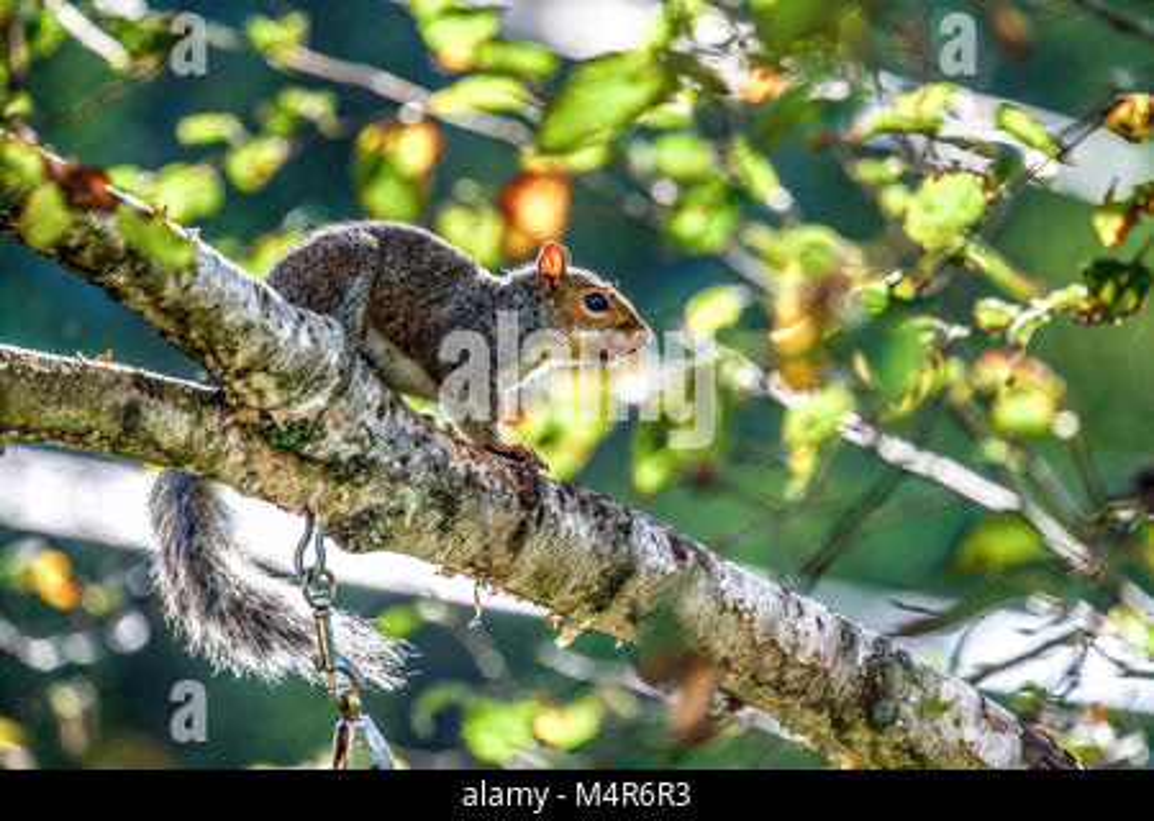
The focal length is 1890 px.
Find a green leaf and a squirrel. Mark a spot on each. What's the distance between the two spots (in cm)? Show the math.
Green leaf: at (601, 101), depth ≈ 75.9 cm
Squirrel: at (406, 355), depth ≈ 112.8 cm
Difference in the image plane ≈ 14.4 cm
Depth difference = 112.8 − 75.9 = 36.9 cm
Total distance = √(difference in the image plane² + depth difference²) = √(14.4² + 36.9²) = 39.6 cm
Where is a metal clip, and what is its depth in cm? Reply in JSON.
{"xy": [339, 668], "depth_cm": 84.4}
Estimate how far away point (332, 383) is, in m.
0.856
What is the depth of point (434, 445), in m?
0.915
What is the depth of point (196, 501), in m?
0.991
